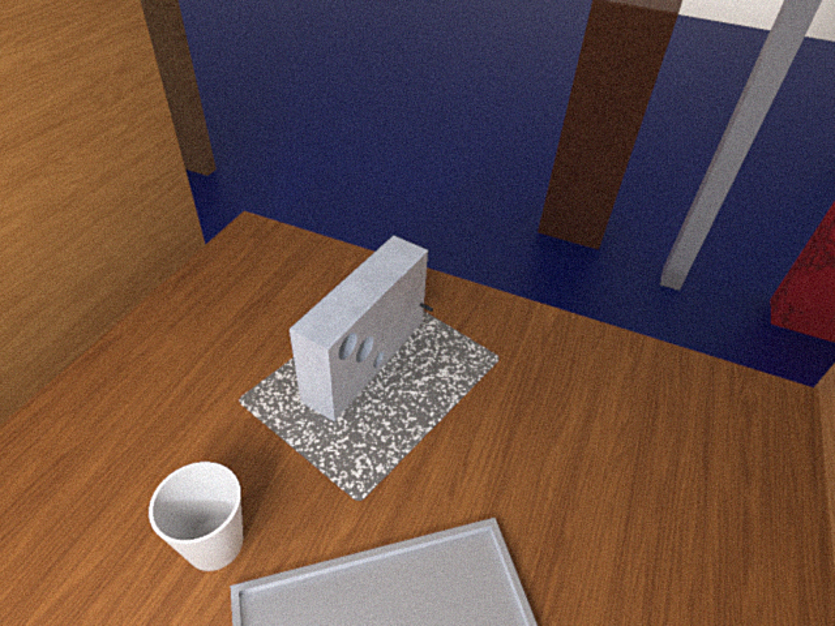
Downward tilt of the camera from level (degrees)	45
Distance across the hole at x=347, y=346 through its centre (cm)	4
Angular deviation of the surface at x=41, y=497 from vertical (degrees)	90
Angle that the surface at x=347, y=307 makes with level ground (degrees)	0
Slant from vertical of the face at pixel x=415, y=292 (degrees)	0
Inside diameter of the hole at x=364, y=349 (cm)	4
